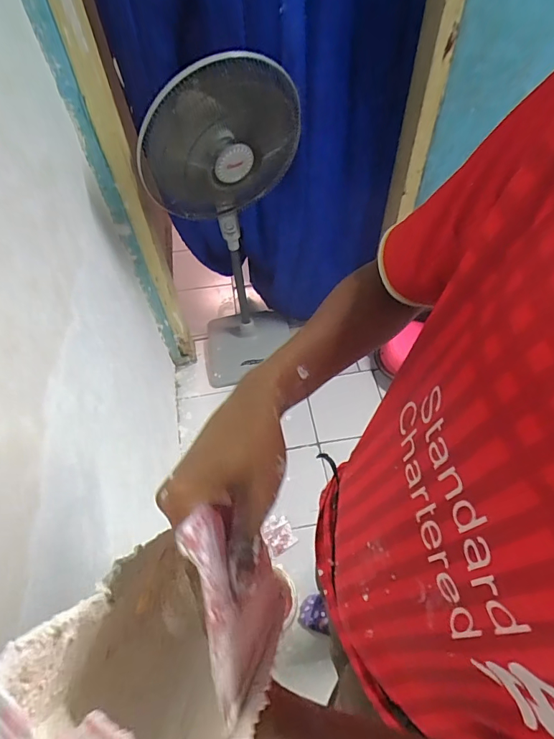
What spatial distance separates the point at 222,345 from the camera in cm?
185.1

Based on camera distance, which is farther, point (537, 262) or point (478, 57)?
point (478, 57)

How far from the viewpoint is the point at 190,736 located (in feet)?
1.036

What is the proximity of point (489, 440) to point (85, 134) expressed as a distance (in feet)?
3.894

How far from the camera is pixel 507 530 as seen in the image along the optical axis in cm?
24.7

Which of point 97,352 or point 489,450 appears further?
point 97,352

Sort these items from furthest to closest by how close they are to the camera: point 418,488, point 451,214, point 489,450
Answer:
point 418,488 > point 451,214 > point 489,450

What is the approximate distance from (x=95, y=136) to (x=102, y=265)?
33.2cm

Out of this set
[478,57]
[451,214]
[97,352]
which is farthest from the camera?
[478,57]

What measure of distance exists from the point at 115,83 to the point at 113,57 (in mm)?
92

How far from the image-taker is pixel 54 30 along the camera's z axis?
92.7 cm

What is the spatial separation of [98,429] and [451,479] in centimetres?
78.3

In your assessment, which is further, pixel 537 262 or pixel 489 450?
pixel 489 450

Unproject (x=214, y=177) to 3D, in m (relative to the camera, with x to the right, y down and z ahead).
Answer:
(-0.154, -0.478, 1.088)

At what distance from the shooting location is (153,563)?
1.135 feet

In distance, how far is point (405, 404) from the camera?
371mm

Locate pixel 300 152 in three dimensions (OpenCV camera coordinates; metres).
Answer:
(0.067, -0.622, 1.253)

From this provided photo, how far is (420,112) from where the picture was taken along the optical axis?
1.157 metres

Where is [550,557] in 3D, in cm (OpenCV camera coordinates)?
(13.5, 9.3, 21.6)

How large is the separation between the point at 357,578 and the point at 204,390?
4.755 ft

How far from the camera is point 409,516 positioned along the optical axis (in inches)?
13.67

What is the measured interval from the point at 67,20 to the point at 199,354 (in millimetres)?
1190

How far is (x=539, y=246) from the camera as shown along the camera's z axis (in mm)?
226
